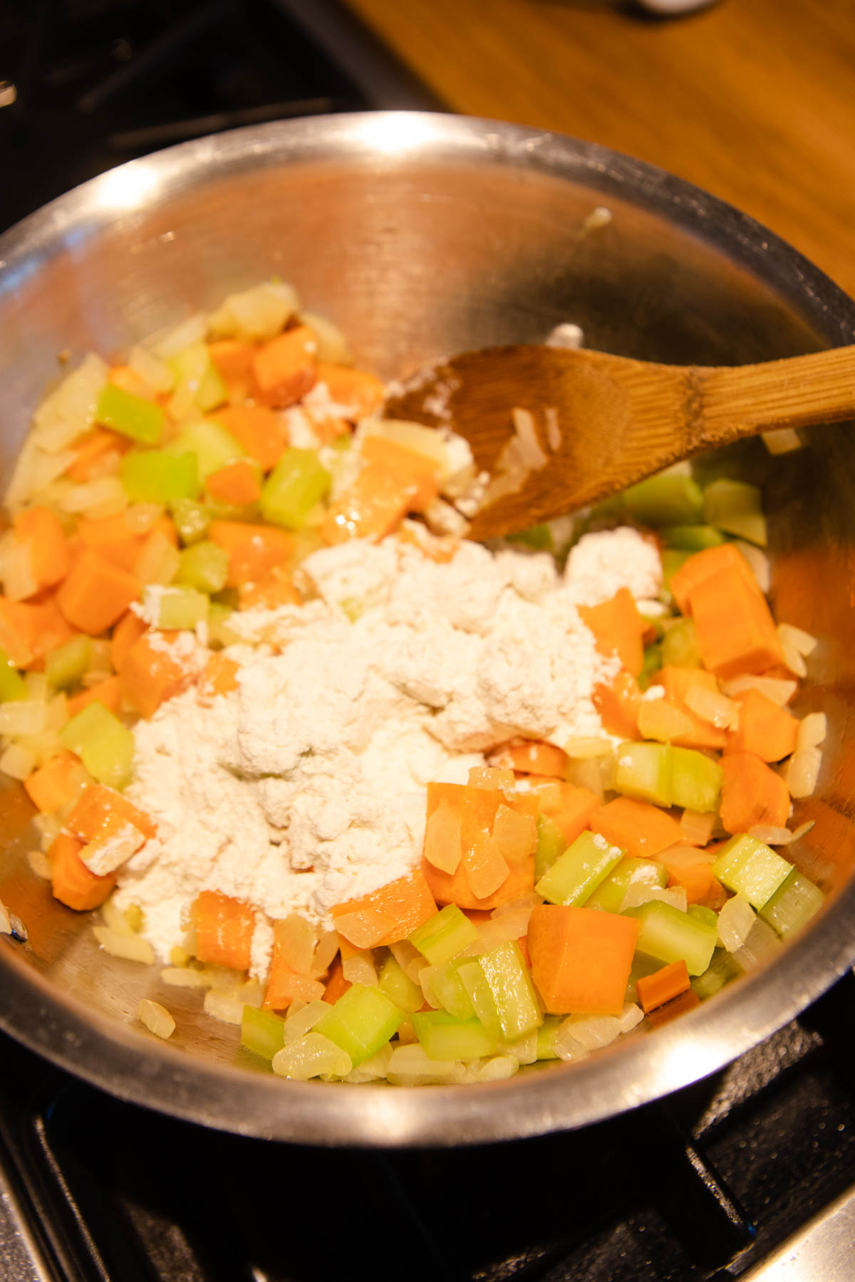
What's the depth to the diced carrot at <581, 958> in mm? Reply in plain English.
The depth at the diced carrot at <581, 958> is 202 mm.

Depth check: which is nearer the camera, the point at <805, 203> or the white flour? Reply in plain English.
The point at <805, 203> and the white flour differ in depth, and the closer of them is the white flour.

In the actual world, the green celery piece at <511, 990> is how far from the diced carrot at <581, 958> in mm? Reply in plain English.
The Euclidean distance from the green celery piece at <511, 990> to the diced carrot at <581, 958> measures 14 mm.

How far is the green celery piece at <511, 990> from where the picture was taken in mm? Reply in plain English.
The range from the camera to the green celery piece at <511, 990> is 205 mm.

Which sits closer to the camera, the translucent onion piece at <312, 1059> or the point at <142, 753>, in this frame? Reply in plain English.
Of the translucent onion piece at <312, 1059> and the point at <142, 753>, nearest the camera position is the translucent onion piece at <312, 1059>.

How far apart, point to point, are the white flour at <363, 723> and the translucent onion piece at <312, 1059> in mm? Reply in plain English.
Measured point to point, the white flour at <363, 723> and the translucent onion piece at <312, 1059> are 66 mm apart.

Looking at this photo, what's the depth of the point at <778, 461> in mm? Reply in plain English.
The z-distance from the camera to the point at <778, 461> is 256 mm.

